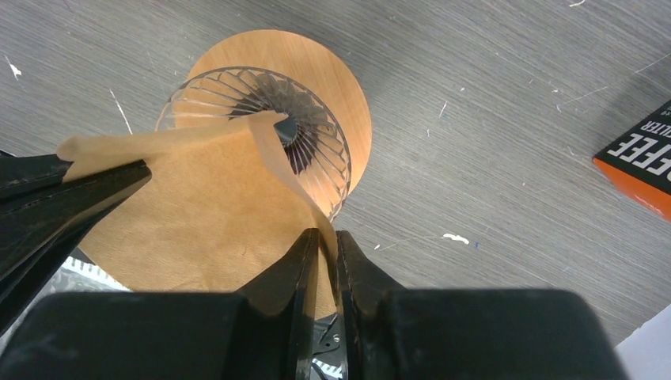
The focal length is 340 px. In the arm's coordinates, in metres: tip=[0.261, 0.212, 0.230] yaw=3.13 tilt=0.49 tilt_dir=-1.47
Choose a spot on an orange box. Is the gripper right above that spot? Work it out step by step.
Orange box: at (632, 161)
Going straight down, the gripper lands at: (332, 183)
Error right in the image ~ 0.264 m
Error up in the image ~ -0.013 m, ignoring height (the point only appears above the landing spot because of the viewpoint)
Image right, in the arm's axes = (cos(yaw), sin(yaw)) = (cos(3.13), sin(3.13)) = (-1.000, 0.012)
Image up, in the arm's axes = (-sin(yaw), cos(yaw)) = (-0.012, -1.000)
Move = error right * image right + error up * image up = 0.264 * (-1.000, 0.012) + (-0.013) * (-0.012, -1.000) = (-0.264, 0.016) m
Target = tip + move = (0.261, 0.212) + (-0.264, 0.016) = (-0.003, 0.228) m
Distance to move = sqrt((-0.264)**2 + 0.016**2) = 0.264 m
Lined up (within 0.02 m)? 0.264 >= 0.02, so no
